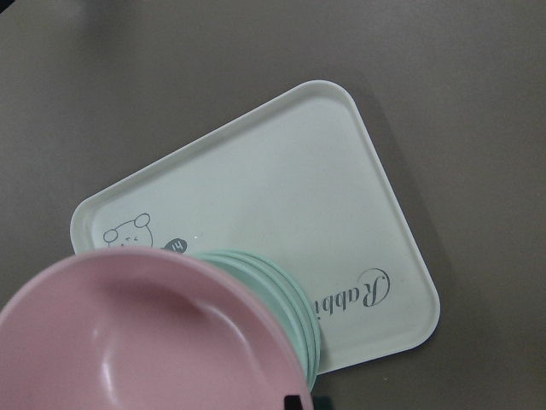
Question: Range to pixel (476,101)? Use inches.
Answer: The camera is 11.2 in from pixel (476,101).

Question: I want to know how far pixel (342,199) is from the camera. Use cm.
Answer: Somewhere near 31.4 cm.

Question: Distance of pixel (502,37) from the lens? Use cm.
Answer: Its depth is about 28.0 cm.

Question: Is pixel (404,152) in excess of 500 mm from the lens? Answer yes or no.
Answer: No

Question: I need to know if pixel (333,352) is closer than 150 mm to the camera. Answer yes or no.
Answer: No

